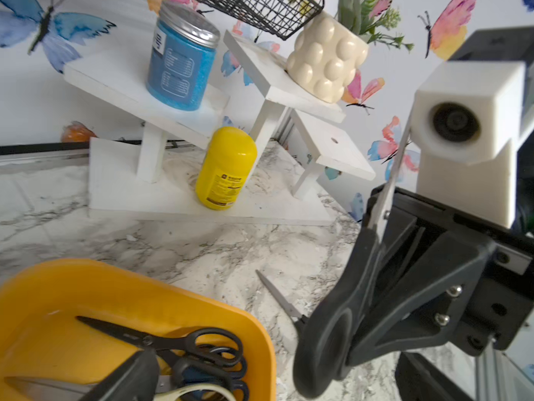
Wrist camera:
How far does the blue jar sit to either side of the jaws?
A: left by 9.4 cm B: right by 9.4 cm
A
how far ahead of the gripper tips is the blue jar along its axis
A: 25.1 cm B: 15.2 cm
A
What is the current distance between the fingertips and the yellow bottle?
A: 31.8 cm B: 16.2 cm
A
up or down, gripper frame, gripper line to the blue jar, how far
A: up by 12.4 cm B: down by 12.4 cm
A
